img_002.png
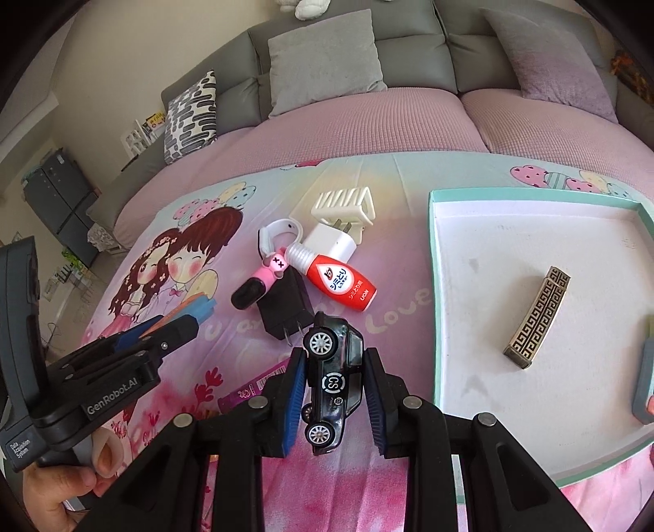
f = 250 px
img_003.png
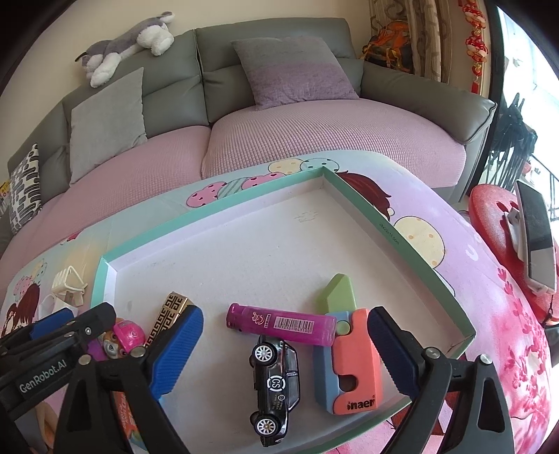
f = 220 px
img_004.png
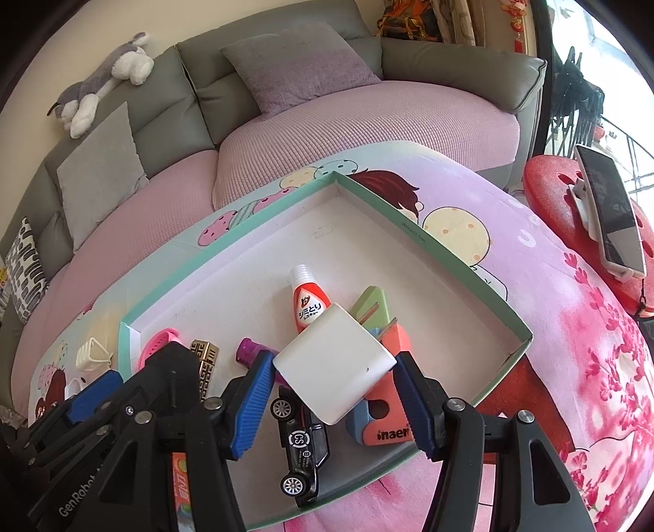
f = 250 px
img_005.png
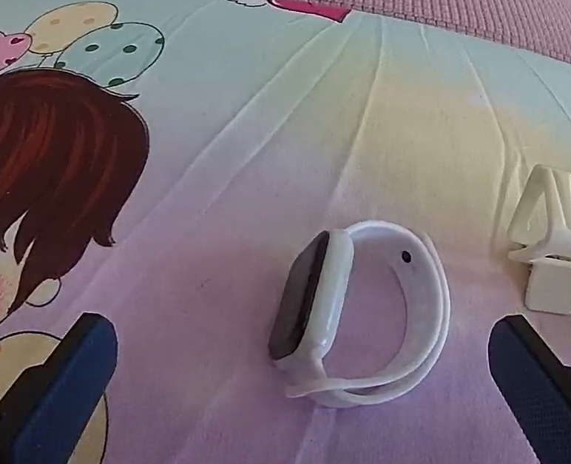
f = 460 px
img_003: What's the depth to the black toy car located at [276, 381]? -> Approx. 0.103 meters.
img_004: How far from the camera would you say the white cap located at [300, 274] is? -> Approx. 0.187 meters.
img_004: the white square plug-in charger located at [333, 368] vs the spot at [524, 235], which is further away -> The spot at [524, 235].
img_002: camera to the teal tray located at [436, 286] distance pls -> Approx. 0.151 meters.
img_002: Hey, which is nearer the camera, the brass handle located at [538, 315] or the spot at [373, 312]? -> The brass handle located at [538, 315].
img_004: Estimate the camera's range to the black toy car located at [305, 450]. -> Approx. 0.110 meters.
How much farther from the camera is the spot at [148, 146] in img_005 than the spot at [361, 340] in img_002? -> 0.059 meters.
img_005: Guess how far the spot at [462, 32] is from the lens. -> Approx. 0.278 meters.
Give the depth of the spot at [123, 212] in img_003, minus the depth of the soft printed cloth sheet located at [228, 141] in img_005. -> 0.118 meters.
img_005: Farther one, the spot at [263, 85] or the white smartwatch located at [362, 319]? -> The spot at [263, 85].
